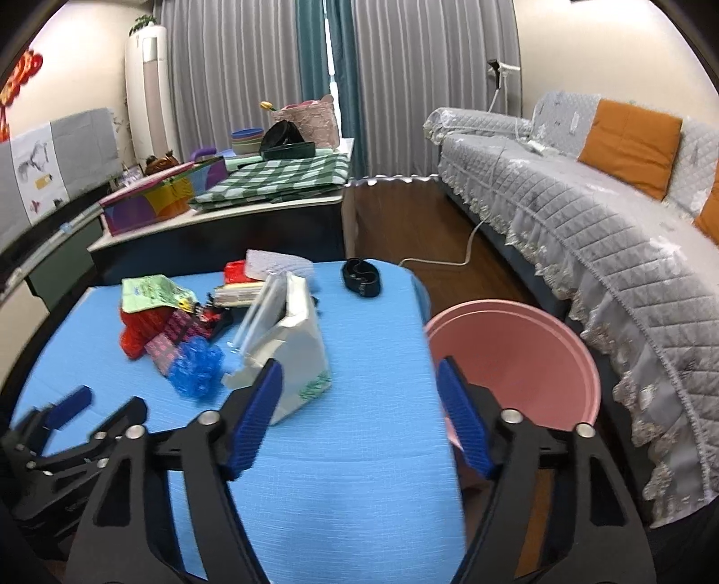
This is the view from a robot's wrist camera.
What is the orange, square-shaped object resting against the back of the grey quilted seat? A cushion.
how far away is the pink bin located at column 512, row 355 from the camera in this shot ~39.0 cm.
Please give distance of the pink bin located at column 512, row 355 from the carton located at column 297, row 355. ~35.5 cm.
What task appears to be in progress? Possibly tidying items on a table.
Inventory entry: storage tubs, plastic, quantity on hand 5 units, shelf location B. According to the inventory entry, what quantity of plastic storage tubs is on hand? 5 units.
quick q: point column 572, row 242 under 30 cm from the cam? No.
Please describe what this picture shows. The picture shows a living room in which robotic grippers extend over a table holding assorted items, with a sofa and curtains in the background.
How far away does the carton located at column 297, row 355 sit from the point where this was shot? ~19.9 cm.
